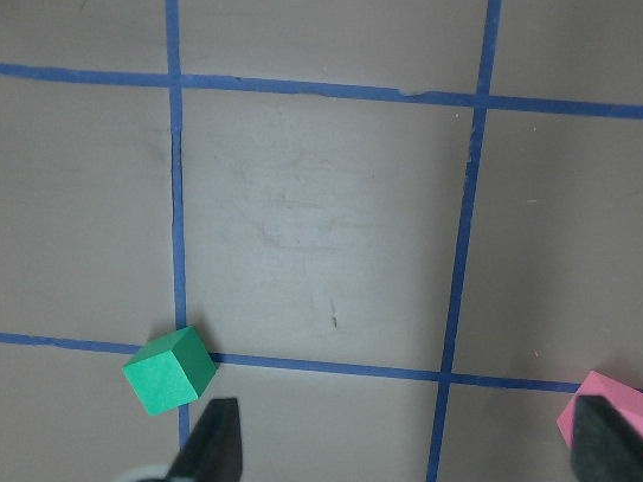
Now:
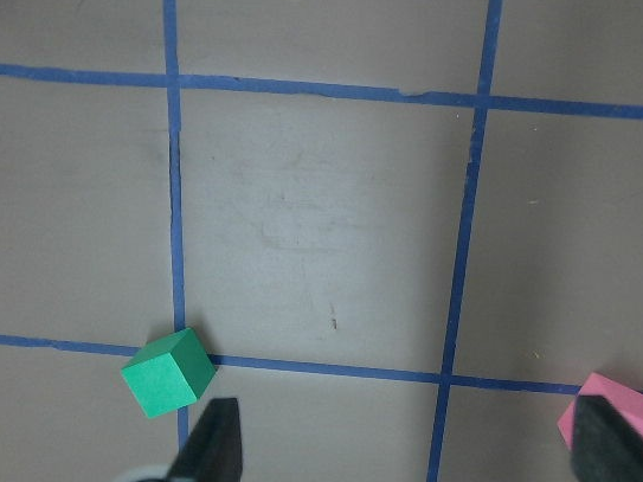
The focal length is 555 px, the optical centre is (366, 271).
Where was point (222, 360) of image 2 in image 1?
[222, 358]
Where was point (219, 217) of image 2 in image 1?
[220, 216]
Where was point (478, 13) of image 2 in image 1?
[478, 14]
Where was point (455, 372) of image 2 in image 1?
[454, 370]
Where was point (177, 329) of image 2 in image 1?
[178, 328]
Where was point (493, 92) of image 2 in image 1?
[492, 92]
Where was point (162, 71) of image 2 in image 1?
[165, 71]
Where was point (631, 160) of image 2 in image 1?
[630, 159]
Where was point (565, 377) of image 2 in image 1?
[564, 375]
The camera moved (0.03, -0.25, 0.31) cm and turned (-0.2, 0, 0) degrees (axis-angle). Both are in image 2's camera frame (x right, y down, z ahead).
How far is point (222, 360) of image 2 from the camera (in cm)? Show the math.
In image 1: (222, 358)
Lens distortion: small
Corrected for the turn = (222, 358) rotated by (0.2, 0, 0) degrees = (222, 356)
Shift in y = 356 - 360 = -4 px, too small to triangulate
Depth ~ 50.7 cm
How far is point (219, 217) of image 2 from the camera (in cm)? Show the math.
In image 1: (220, 216)
Lens distortion: small
Corrected for the turn = (220, 216) rotated by (0.2, 0, 0) degrees = (220, 214)
Shift in y = 214 - 217 = -3 px, too small to triangulate
Depth ~ 46.6 cm
